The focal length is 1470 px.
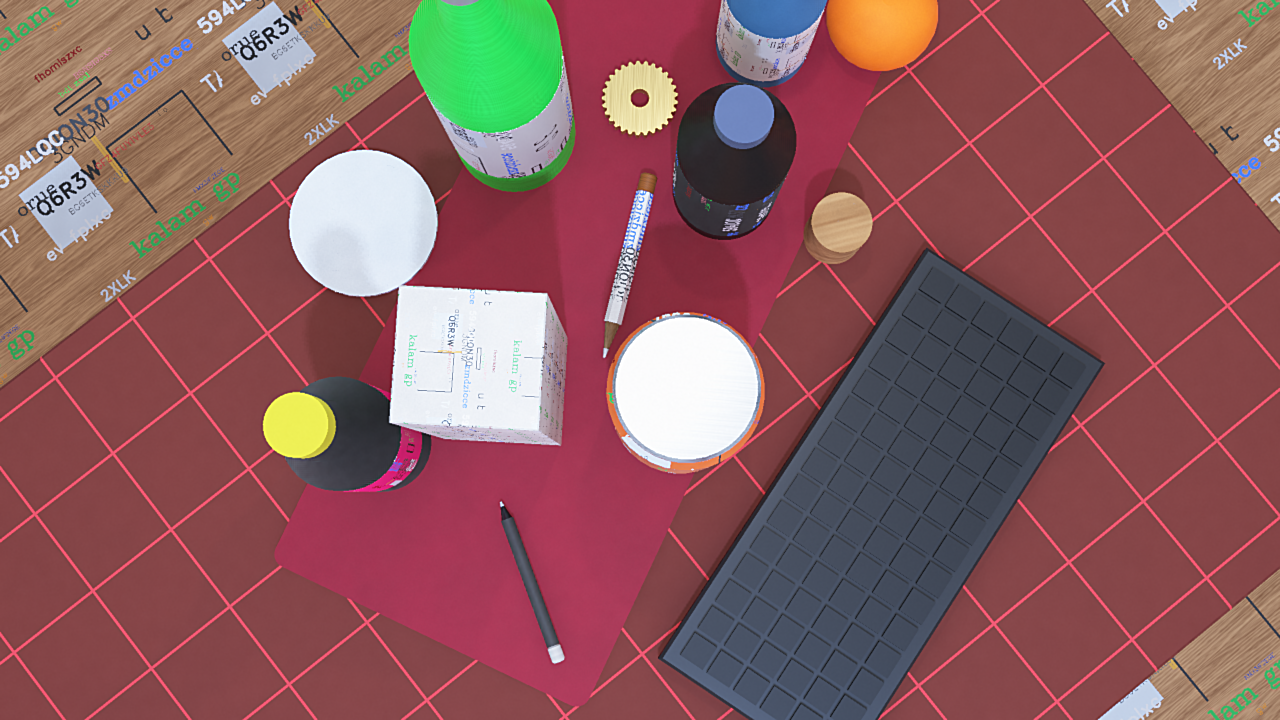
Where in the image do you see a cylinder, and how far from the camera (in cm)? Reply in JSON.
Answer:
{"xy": [837, 228], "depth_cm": 87.6}

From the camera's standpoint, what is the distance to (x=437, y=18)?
0.693 meters

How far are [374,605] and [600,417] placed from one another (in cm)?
18.0

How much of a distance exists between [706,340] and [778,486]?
0.159 m

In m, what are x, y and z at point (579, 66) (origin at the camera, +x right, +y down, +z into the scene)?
(-0.038, -0.186, 0.931)

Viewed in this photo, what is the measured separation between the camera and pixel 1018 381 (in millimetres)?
897

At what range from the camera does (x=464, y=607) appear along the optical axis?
899 mm

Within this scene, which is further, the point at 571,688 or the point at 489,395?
the point at 571,688

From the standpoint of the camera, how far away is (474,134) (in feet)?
2.563

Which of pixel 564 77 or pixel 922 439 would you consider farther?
pixel 922 439

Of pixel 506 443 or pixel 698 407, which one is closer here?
pixel 698 407

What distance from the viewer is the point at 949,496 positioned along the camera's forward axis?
89.4cm

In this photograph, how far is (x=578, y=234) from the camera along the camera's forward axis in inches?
36.25

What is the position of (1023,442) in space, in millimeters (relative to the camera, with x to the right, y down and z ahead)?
(233, 50, 894)

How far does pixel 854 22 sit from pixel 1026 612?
0.373 metres

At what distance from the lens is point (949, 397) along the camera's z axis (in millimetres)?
896

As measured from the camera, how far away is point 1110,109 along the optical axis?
3.051ft

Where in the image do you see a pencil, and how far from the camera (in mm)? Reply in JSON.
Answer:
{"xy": [628, 257], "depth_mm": 909}
